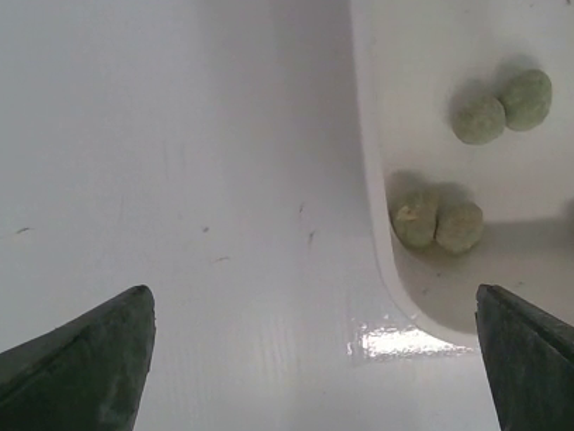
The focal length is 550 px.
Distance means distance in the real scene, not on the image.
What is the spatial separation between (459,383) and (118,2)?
0.325 m

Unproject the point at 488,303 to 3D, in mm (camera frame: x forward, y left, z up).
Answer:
(136, -52, -22)

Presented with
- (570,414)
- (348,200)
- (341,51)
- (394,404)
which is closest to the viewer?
(570,414)

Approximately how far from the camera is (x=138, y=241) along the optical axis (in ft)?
1.139

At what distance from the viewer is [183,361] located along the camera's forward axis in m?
0.366

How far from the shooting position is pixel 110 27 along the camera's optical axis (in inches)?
12.58

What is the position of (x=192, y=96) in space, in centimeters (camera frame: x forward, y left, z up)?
(32.8, 5.5, 7.0)

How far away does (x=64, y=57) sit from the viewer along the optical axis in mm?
323

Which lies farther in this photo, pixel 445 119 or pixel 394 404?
pixel 394 404

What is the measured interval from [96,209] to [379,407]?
23.0 centimetres

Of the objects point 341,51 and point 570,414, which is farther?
point 341,51

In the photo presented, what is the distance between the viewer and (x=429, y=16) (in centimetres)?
31.6

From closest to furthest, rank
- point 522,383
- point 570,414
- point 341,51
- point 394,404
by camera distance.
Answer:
point 570,414 → point 522,383 → point 341,51 → point 394,404

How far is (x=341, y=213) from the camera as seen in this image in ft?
1.128

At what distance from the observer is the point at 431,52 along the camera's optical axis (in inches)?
12.61

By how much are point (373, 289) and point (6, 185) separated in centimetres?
23.5

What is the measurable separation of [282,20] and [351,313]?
18.7 cm

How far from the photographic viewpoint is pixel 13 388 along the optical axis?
0.084 metres

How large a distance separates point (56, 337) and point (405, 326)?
0.287 meters

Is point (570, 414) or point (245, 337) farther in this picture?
point (245, 337)

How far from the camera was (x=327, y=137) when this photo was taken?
1.092 feet

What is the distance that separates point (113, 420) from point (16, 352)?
30 millimetres

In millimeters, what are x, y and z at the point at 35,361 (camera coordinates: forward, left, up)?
(95, 43, -25)
